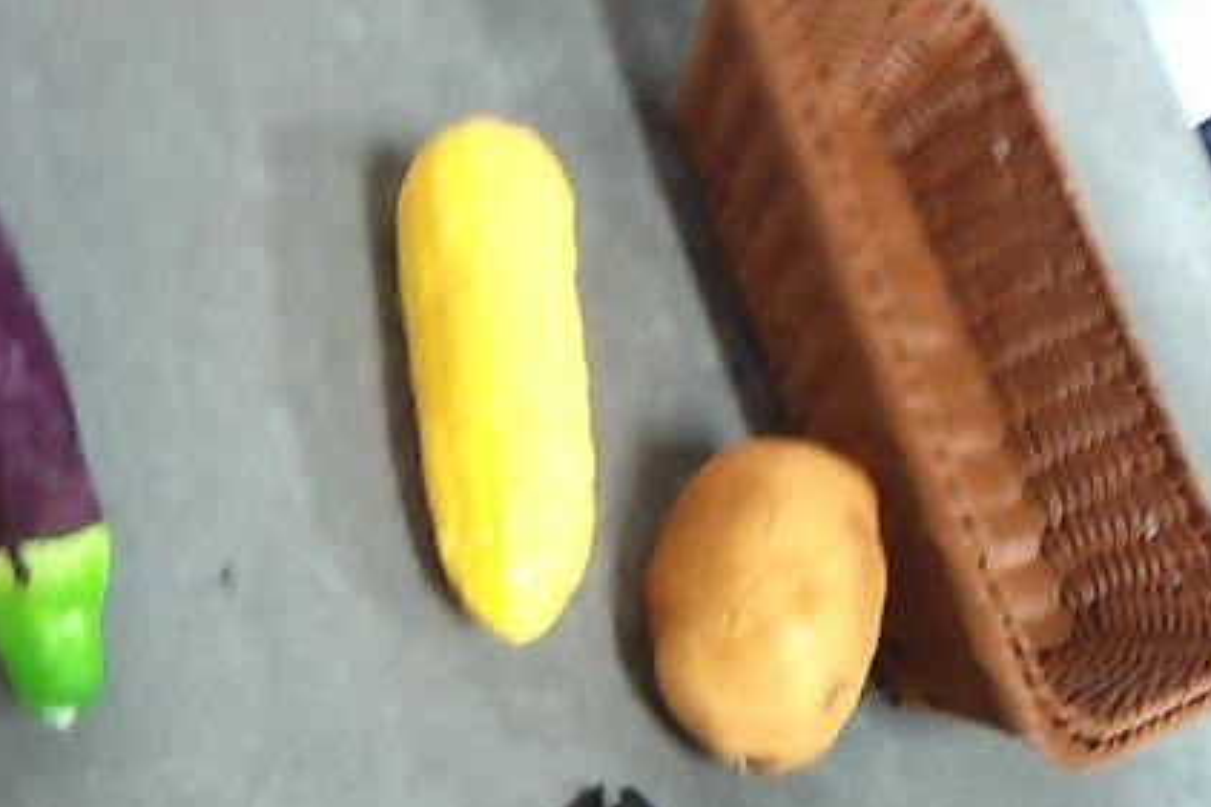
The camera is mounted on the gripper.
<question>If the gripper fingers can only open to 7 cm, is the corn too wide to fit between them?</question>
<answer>No</answer>
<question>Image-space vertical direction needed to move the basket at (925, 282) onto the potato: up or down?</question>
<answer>Down</answer>
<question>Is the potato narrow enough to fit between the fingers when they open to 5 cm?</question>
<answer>No</answer>
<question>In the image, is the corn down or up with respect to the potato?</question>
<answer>Up</answer>
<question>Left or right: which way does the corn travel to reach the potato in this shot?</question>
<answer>Right</answer>
